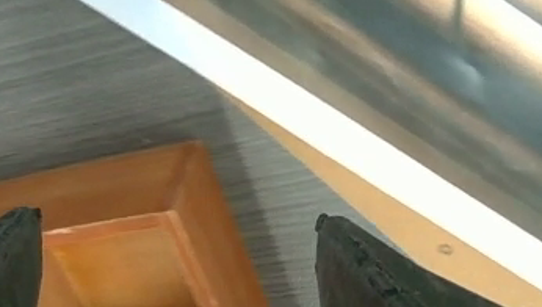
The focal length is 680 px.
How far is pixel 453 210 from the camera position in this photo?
0.270 m

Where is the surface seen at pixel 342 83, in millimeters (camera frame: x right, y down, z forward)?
(25, -25, 249)

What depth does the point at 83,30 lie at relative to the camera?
248 millimetres

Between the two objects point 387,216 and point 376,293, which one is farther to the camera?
point 387,216

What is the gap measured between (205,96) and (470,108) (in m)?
0.095

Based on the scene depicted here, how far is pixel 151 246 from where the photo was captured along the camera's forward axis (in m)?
0.292

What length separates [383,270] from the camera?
10.8 centimetres

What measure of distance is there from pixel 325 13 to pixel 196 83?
55 millimetres

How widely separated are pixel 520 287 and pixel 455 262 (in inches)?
1.12

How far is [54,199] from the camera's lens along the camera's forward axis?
0.845 ft

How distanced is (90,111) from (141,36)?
4.1 centimetres

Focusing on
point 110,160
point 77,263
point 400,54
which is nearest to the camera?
point 400,54

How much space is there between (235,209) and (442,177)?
8.2cm

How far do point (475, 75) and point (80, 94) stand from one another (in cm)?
14.7

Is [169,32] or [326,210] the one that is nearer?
[169,32]

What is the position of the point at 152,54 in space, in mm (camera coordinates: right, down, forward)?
(-45, -37, 251)

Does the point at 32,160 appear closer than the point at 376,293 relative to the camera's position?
No

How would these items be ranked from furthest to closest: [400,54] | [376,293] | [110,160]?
[110,160], [400,54], [376,293]

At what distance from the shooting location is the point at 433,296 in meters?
0.098

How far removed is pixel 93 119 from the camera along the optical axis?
0.881ft

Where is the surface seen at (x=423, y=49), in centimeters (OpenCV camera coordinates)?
(5.1, -3.6, 23.9)

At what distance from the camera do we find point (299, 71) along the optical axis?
0.812 feet

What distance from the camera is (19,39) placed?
0.830ft
